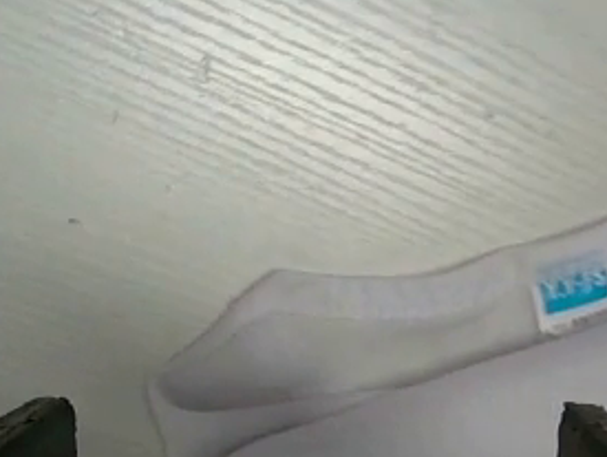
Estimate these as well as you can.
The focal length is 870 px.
the surface at column 107, row 228 observed depth: 232 millimetres
the surface at column 179, row 96 observed depth: 233 millimetres
the surface at column 563, row 18 range from camera: 248 millimetres
distance the surface at column 572, row 239 to the surface at column 563, row 18: 62 millimetres
